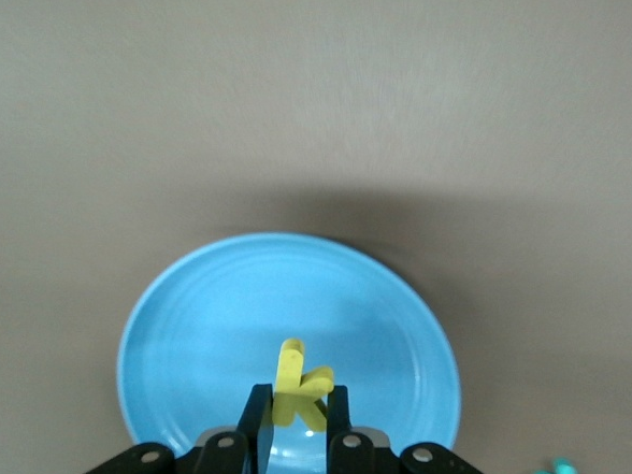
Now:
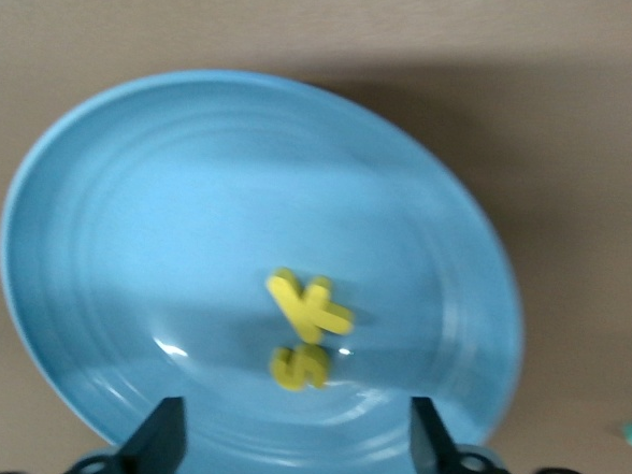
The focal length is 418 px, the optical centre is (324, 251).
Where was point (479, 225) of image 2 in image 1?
[437, 328]
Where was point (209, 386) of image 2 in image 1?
hidden
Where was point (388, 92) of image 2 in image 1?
[387, 247]
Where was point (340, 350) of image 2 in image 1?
hidden
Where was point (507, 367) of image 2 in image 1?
[453, 418]
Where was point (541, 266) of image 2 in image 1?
[475, 355]
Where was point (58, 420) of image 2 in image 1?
hidden
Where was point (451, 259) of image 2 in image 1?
[420, 348]
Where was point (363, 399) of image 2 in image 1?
hidden
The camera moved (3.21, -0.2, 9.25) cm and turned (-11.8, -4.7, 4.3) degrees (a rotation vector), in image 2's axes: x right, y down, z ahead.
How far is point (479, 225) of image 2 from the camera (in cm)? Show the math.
In image 1: (437, 328)
Lens distortion: small
Without the rotation = (437, 328) rotated by (11.8, 4.7, -4.3) degrees = (475, 232)
Disparity in y = 232 - 225 = 7 px, too small to triangulate
Depth ≈ 12.3 cm
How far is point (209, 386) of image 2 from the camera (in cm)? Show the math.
In image 1: hidden, so can't triangulate
Depth ≈ 19.9 cm
